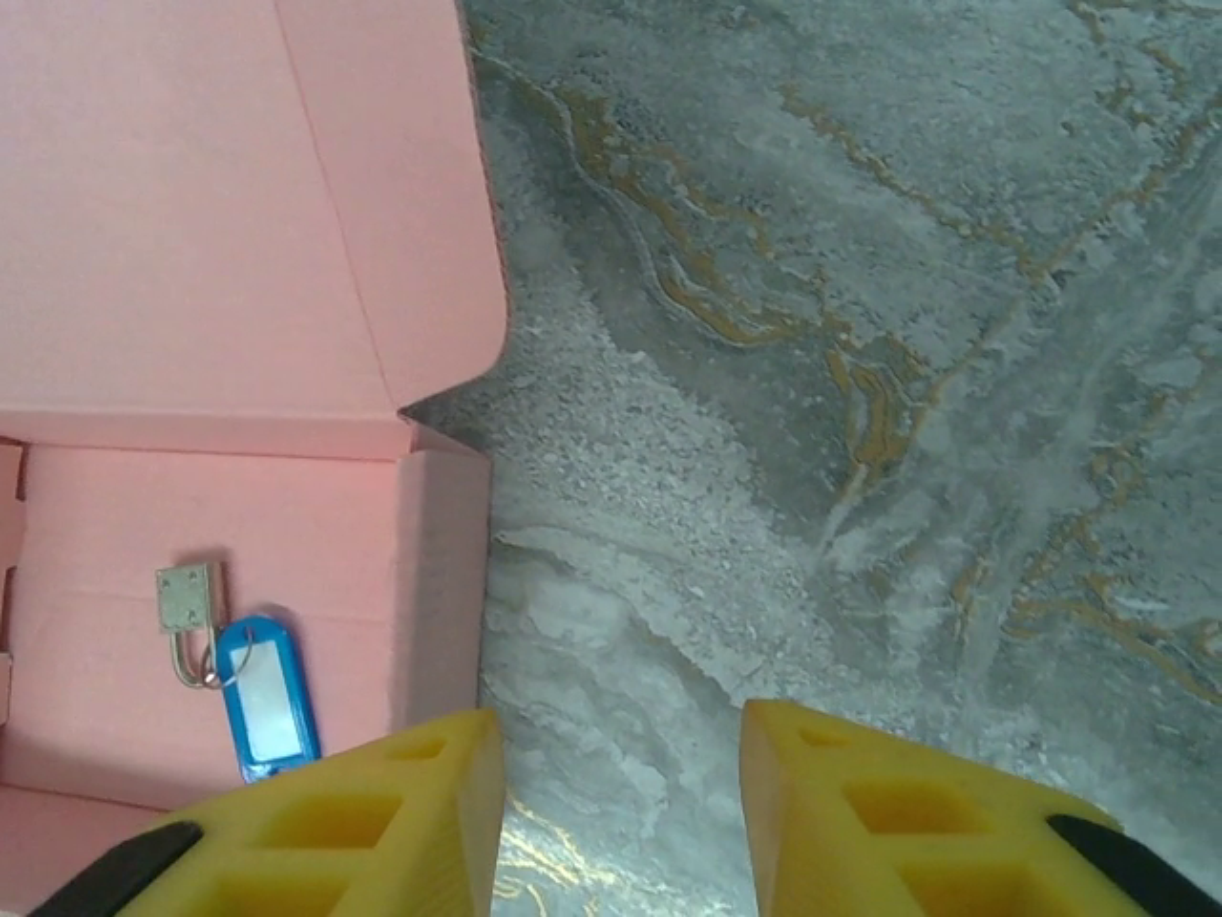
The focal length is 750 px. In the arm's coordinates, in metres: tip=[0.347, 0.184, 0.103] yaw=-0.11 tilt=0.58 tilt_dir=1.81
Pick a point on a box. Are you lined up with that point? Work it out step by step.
Box: pixel (252, 262)
Going straight down, the gripper lands at: (700, 642)
Error right in the picture ≈ -0.073 m
Error up in the picture ≈ 0.077 m
Picture right, in the arm's axes = (cos(yaw), sin(yaw)) = (cos(-0.11), sin(-0.11)) = (0.994, -0.110)
Picture up, in the arm's axes = (-sin(yaw), cos(yaw)) = (0.110, 0.994)
Move = error right * picture right + error up * picture up = -0.073 * (0.994, -0.110) + 0.077 * (0.110, 0.994) = (-0.064, 0.085) m
New position = tip + move = (0.347, 0.184) + (-0.064, 0.085) = (0.283, 0.269) m
Length of the move = sqrt((-0.064)^2 + 0.085^2) = 0.106 m
Lined up (within 0.02 m)? 0.106 >= 0.02, so no
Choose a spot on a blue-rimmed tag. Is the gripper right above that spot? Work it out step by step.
Blue-rimmed tag: pixel (270, 711)
Going straight down, the gripper lands at: (700, 642)
Error right in the picture ≈ -0.113 m
Error up in the picture ≈ -0.018 m
Picture right, in the arm's axes = (cos(yaw), sin(yaw)) = (cos(-0.11), sin(-0.11)) = (0.994, -0.110)
Picture up, in the arm's axes = (-sin(yaw), cos(yaw)) = (0.110, 0.994)
Move = error right * picture right + error up * picture up = -0.113 * (0.994, -0.110) + (-0.018) * (0.110, 0.994) = (-0.114, -0.005) m
New position = tip + move = (0.347, 0.184) + (-0.114, -0.005) = (0.233, 0.179) m
Length of the move = sqrt((-0.114)^2 + (-0.005)^2) = 0.114 m
Lined up (within 0.02 m)? 0.114 >= 0.02, so no
